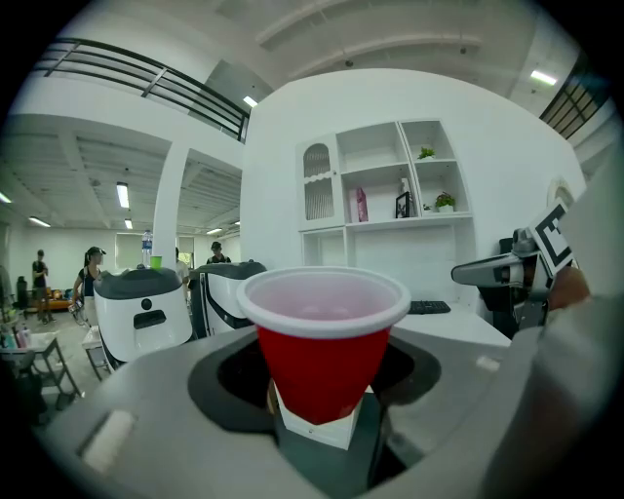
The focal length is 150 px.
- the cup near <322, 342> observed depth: 0.05 m
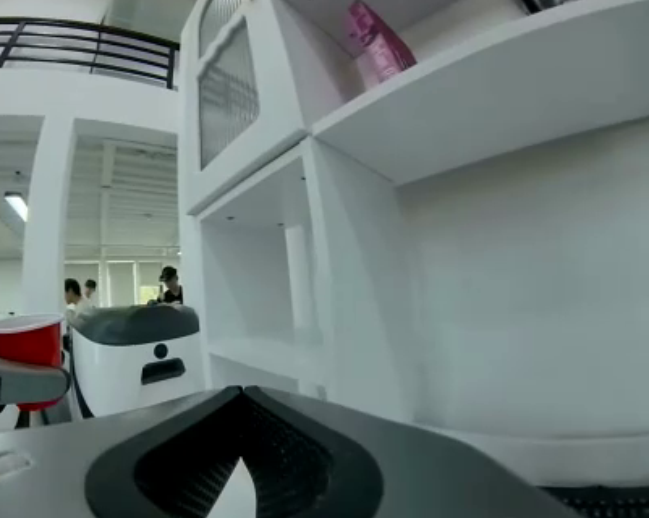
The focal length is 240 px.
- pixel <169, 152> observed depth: 1.83 m
